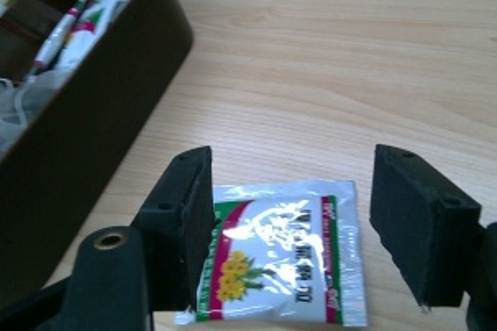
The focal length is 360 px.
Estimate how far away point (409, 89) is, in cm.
20.8
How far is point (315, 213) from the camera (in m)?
0.171
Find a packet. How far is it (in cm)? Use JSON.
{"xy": [282, 274], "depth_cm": 15.6}
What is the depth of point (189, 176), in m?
0.085
